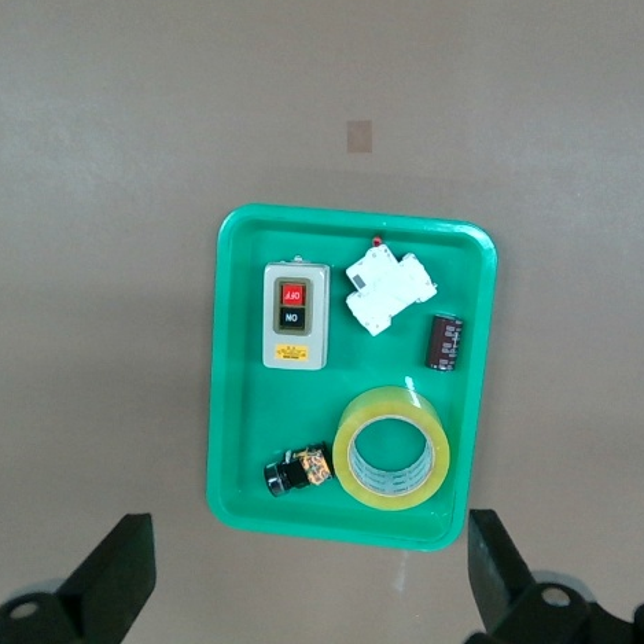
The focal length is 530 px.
<question>Do you know how wide the green tray is? Tell me briefly.</question>
<answer>Best guess: 26.1 centimetres.</answer>
<question>Give me the width of the tape @ [385, 489], please. Tell me briefly.</question>
<answer>Approximately 10.6 centimetres.</answer>
<question>Could you work out the distance between the small component @ [308, 466] and the green tray @ [265, 411]? Tell me briefly.</question>
<answer>7.3 centimetres or so.</answer>
